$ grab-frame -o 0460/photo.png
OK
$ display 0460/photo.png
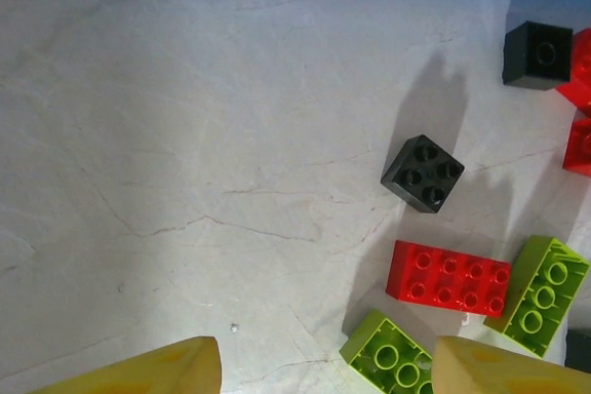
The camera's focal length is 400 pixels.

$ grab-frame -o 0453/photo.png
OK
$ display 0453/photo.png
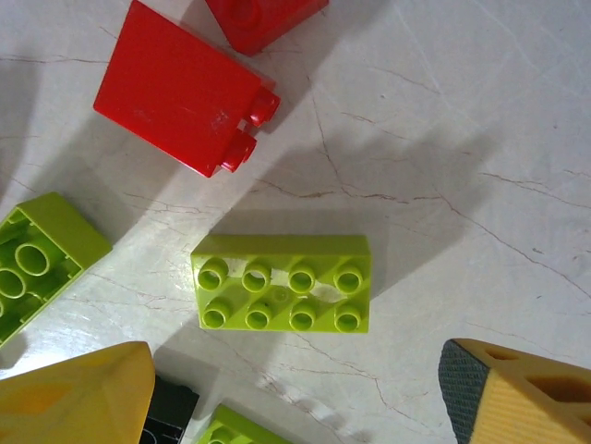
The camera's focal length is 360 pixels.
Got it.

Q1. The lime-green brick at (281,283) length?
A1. 6.2 cm

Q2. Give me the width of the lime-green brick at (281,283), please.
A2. 3.5 cm

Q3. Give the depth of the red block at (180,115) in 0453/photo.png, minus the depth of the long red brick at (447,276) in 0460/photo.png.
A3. -12.0 cm

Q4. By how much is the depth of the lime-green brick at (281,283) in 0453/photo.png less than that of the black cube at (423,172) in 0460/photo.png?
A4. 8.5 cm

